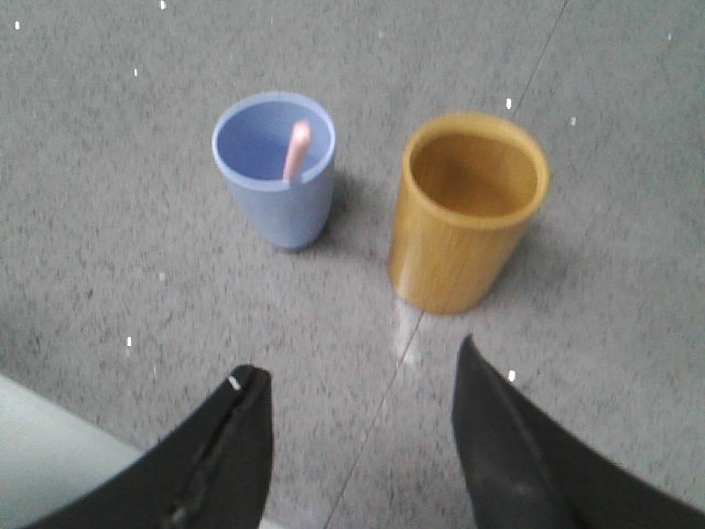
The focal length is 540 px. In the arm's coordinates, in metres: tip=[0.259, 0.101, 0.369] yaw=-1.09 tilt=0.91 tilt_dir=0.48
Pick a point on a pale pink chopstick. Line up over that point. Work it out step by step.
Pale pink chopstick: pixel (296, 151)
Spot straight below the gripper: (368, 522)
Gap right in the image ≈ -0.028 m
Gap up in the image ≈ 0.137 m
Image right, in the arm's axes = (cos(yaw), sin(yaw)) = (cos(-1.09), sin(-1.09)) = (0.462, -0.887)
Image up, in the arm's axes = (-sin(yaw), cos(yaw)) = (0.887, 0.462)
Move = gap right * image right + gap up * image up = -0.028 * (0.462, -0.887) + 0.137 * (0.887, 0.462) = (0.109, 0.088) m
Target = tip + move = (0.259, 0.101) + (0.109, 0.088) = (0.368, 0.189) m
Distance to move = sqrt(0.109^2 + 0.088^2) = 0.140 m
Lined up before moving (within 0.02 m)? 0.140 >= 0.02, so no
